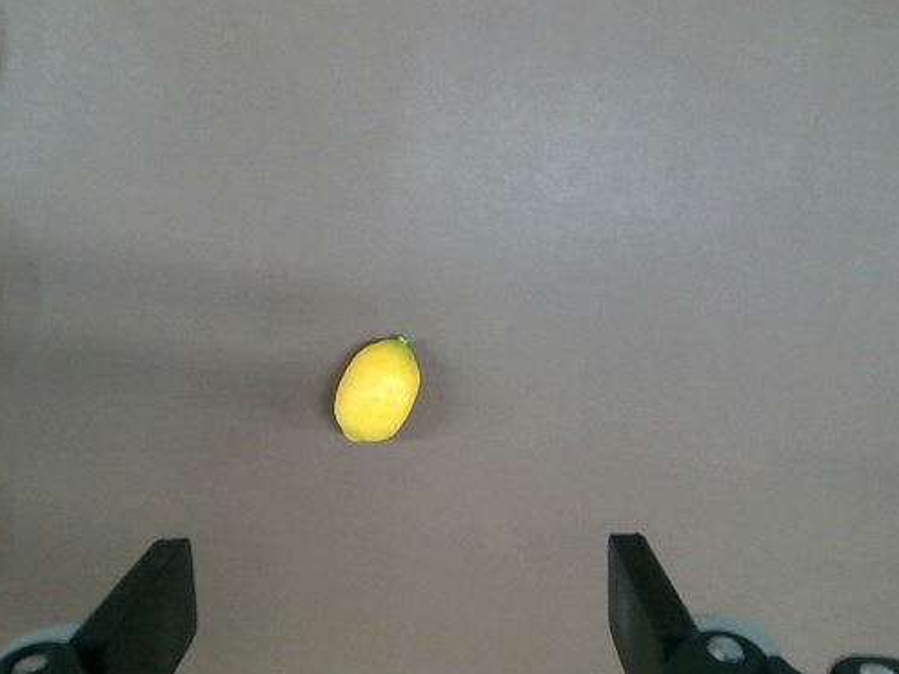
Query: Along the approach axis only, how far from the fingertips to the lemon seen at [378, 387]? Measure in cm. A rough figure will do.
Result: About 37 centimeters, forward only.
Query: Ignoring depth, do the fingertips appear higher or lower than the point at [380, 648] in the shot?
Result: In the shot, the fingertips appear higher than the point at [380, 648].
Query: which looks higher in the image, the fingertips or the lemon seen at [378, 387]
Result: In the image, the lemon seen at [378, 387] appears higher than the fingertips.
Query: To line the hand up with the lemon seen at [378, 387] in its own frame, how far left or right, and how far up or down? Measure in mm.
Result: Move the gripper 39 millimeters left and 57 millimeters down.
